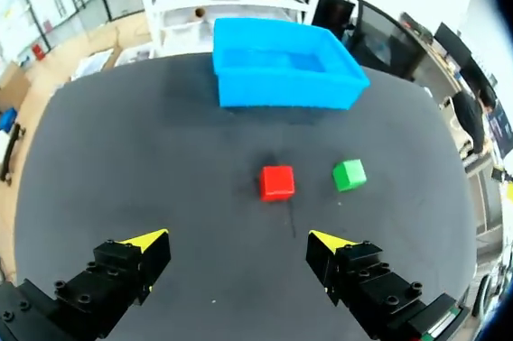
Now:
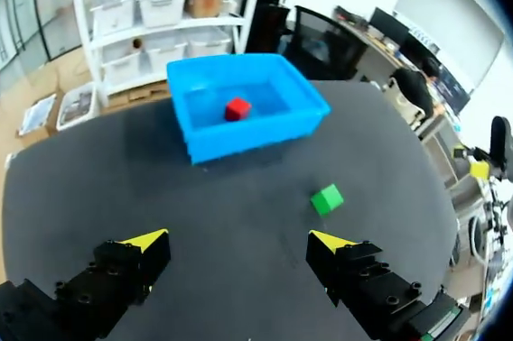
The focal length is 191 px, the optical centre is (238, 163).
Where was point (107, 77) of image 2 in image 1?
[166, 40]
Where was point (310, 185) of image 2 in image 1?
[335, 156]
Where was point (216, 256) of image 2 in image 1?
[216, 196]
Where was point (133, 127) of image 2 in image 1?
[175, 71]
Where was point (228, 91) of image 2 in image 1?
[272, 53]
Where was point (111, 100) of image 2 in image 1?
hidden
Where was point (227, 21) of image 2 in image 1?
[291, 5]
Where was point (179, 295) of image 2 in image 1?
[166, 225]
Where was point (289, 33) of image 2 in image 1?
[352, 28]
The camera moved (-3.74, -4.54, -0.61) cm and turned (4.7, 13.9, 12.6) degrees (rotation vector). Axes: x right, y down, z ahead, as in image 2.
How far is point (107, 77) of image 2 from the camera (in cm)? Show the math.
Match in image 1: (166, 40)
Lens distortion: too large to triangulate
Estimated depth ≈ 102.1 cm
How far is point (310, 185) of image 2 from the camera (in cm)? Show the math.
Match in image 1: (335, 156)
Lens distortion: too large to triangulate
Estimated depth ≈ 27.8 cm
